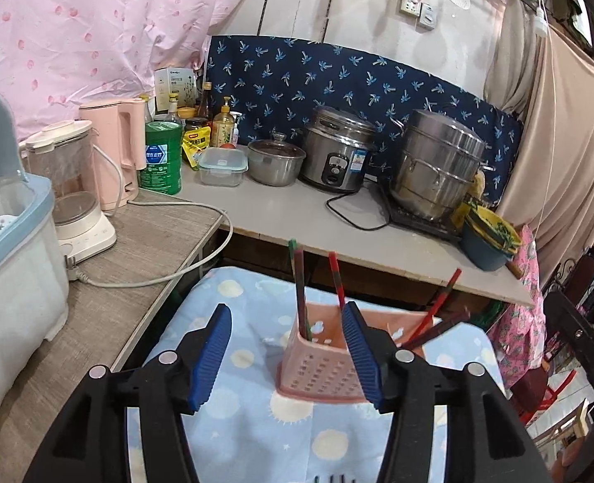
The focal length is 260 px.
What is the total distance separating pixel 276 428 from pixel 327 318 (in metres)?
0.169

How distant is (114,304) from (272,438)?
0.955 feet

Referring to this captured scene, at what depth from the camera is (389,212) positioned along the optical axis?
837 mm

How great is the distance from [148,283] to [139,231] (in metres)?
0.153

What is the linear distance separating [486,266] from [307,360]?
2.423 ft

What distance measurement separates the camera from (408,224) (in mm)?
748

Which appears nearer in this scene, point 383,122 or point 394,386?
point 394,386

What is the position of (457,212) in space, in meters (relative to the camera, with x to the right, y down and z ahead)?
(0.601, -0.108, 0.813)

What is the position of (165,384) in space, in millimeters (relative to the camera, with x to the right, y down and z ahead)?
(-39, 43, 60)

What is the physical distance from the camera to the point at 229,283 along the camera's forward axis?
1.565 feet

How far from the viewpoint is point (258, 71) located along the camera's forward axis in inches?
34.45

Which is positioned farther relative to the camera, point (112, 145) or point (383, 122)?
point (383, 122)

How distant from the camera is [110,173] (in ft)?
1.389

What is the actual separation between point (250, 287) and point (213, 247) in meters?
0.142

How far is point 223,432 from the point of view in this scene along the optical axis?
25.2cm

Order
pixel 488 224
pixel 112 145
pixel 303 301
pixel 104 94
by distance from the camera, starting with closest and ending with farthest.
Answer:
1. pixel 303 301
2. pixel 112 145
3. pixel 104 94
4. pixel 488 224

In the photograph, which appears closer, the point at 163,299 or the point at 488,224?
the point at 163,299

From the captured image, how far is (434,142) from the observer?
2.029ft

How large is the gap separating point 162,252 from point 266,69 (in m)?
0.862

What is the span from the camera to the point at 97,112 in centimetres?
33.7

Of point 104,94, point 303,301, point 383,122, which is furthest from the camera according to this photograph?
point 383,122

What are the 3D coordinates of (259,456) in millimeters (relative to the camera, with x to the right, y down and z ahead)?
(-44, 271, 234)

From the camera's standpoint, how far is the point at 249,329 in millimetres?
401
